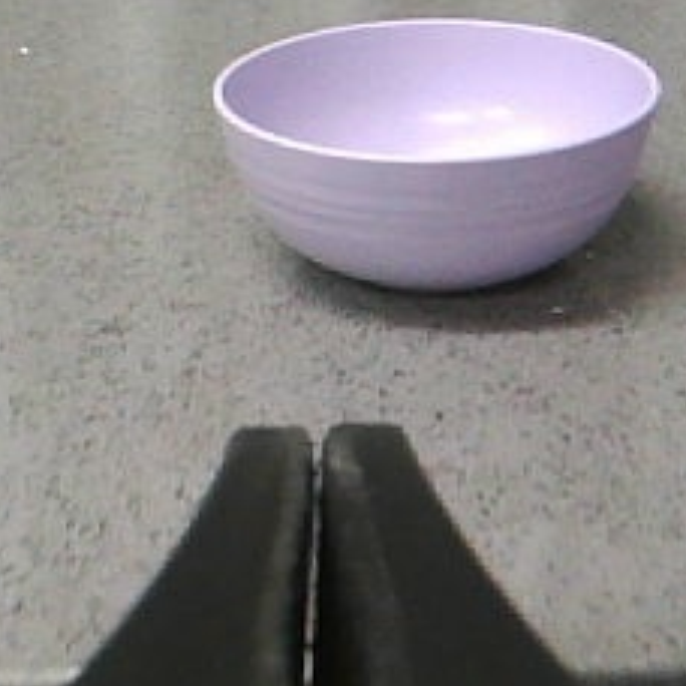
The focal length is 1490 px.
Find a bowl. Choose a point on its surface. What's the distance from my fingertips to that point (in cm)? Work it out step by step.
Where the fingertips would meet: at (321, 536), depth ≈ 12.0 cm
Bowl: at (386, 118), depth ≈ 50.7 cm
Forward = object depth − fingertip depth = 50.7 − 12.0 = 38.7 cm
Right of the fingertips ≈ 2.2 cm
Down from the fingertips ≈ -4.5 cm
Straight-line distance = √(forward² + right² + down²) = √(38.7² + 2.2² + (-4.5)²) = 39.0 cm
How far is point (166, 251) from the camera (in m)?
0.48
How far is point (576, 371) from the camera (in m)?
0.40
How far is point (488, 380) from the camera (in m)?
0.40
